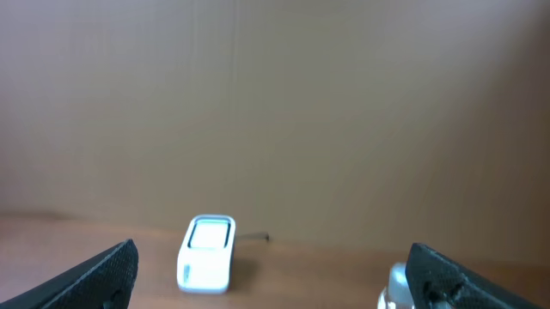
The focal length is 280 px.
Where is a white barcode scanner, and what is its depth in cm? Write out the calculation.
Location: (204, 257)
Edges: (179, 250), (231, 257)
Apparent size = √((231 - 179)² + (257 - 250)²) = 52 px
Real size ≈ 9.1 cm
Depth = focal length · real size / apparent size = 280 · 9.1 / 52 = 49.0 cm
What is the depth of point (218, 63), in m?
0.613
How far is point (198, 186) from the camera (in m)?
0.670
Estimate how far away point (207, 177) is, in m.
0.662
